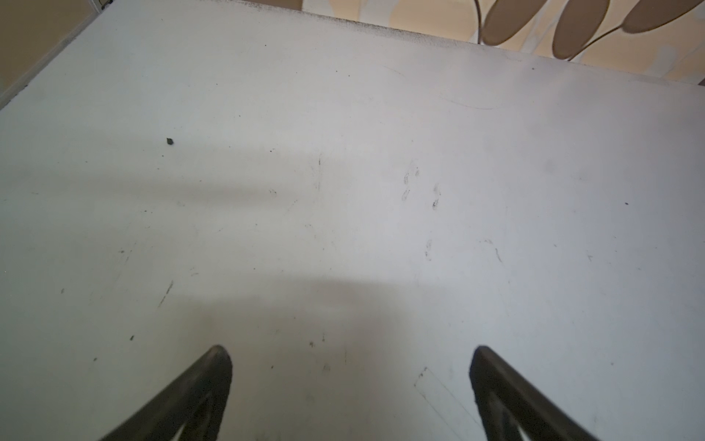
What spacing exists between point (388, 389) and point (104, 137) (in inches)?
9.67

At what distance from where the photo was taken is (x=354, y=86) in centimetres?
25.9

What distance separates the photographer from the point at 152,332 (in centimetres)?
12.4

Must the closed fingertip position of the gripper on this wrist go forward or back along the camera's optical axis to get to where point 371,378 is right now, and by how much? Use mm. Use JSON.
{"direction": "forward", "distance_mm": 36}

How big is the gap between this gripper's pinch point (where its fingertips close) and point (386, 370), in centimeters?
5.0

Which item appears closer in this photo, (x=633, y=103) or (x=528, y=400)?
(x=528, y=400)

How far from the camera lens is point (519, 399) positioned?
7.0 centimetres

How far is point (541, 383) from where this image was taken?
142 millimetres

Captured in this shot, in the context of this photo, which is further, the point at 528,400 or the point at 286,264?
the point at 286,264

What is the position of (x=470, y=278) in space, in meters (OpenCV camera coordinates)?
(0.081, 0.038, 0.168)

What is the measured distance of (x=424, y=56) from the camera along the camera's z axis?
1.034 ft

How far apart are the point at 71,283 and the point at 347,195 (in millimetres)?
163

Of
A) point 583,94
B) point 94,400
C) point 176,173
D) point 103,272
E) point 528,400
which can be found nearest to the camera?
point 528,400

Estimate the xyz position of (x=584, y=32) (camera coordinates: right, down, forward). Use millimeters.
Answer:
(360, -271, 382)

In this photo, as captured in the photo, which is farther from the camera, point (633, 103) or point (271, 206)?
point (633, 103)

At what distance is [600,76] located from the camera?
371 mm

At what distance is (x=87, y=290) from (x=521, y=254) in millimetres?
272

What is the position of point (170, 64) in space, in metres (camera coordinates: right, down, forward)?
(-0.170, -0.135, 0.229)

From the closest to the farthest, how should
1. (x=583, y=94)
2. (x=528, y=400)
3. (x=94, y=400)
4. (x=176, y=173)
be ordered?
(x=528, y=400), (x=94, y=400), (x=176, y=173), (x=583, y=94)

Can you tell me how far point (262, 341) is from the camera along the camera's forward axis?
130mm

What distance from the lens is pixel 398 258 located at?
0.167 meters

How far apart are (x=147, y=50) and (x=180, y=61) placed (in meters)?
0.033

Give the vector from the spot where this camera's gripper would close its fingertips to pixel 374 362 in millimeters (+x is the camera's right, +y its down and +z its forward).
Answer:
(13, 22, 39)

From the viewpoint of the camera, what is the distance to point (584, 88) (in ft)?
1.126

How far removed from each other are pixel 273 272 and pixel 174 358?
2.32 inches

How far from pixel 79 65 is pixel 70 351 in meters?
0.226

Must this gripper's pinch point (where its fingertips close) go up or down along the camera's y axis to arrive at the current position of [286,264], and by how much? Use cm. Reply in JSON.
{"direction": "up", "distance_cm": 2.5}
